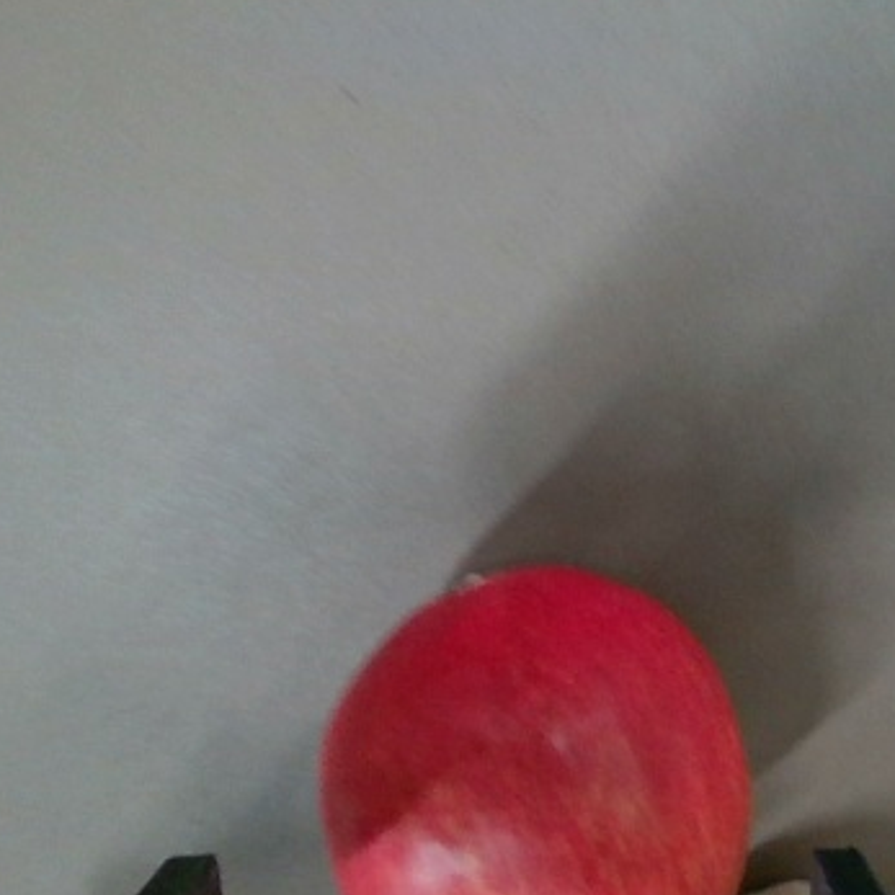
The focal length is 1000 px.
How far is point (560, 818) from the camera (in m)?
0.144
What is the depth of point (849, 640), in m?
0.198
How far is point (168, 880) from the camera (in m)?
0.138
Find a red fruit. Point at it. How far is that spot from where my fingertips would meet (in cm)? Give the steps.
Where the fingertips would meet: pixel (518, 870), depth ~ 16.4 cm
Red fruit: pixel (535, 780), depth ~ 14.4 cm
Forward = object depth - fingertip depth = 14.4 - 16.4 = -2.0 cm
Right of the fingertips ~ 0.4 cm
Down from the fingertips ~ -2.0 cm
Total distance = sqrt(forward**2 + right**2 + down**2) = sqrt((-2.0)**2 + 0.4**2 + (-2.0)**2) = 2.9 cm
